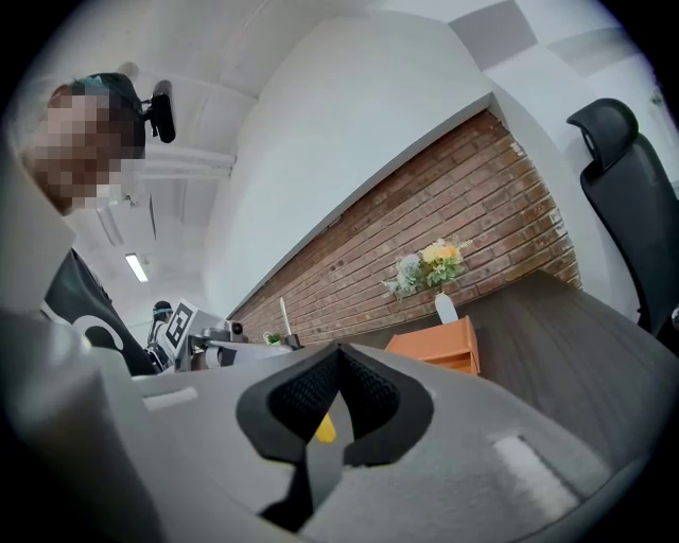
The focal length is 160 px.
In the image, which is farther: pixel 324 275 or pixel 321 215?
pixel 324 275

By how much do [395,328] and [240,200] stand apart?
1703 mm

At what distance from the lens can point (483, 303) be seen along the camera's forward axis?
489 mm

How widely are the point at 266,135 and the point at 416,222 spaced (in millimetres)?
1303

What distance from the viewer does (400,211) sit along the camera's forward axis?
69.6 centimetres

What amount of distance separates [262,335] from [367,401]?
223.3cm

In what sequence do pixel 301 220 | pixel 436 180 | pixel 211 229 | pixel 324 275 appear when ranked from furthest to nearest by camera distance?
pixel 211 229 > pixel 324 275 > pixel 301 220 > pixel 436 180

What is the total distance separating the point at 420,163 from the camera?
1.947ft

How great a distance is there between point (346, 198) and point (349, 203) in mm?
51

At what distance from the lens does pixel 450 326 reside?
1.236 feet

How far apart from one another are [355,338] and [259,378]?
926 millimetres

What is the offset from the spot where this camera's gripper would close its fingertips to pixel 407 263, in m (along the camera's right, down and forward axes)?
(0.242, -0.073, 0.426)

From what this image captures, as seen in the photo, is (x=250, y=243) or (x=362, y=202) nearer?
(x=362, y=202)

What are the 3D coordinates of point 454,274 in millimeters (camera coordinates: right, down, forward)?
(362, 15, 445)

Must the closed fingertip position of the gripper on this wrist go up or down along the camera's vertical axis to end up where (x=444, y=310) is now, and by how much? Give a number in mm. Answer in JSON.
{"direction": "down", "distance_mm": 97}

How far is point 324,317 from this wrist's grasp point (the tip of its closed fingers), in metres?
1.062

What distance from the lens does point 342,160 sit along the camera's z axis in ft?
2.220

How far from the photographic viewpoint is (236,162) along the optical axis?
4.468ft

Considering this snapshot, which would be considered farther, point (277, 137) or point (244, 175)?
point (244, 175)

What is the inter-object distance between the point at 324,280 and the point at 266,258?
20.37 inches

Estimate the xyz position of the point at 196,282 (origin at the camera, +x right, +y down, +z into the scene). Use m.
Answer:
(-3.690, 0.343, 3.312)

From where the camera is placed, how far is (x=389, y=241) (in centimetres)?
75.3

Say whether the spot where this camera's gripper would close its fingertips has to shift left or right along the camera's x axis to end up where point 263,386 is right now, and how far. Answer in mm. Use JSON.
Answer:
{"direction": "left", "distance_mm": 25}

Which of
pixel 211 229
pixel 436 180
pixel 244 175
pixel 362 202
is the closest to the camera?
pixel 436 180

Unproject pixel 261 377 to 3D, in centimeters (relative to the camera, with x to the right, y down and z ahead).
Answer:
(-3.6, 4.9, 6.1)

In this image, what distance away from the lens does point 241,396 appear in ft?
0.151

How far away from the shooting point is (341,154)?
673mm
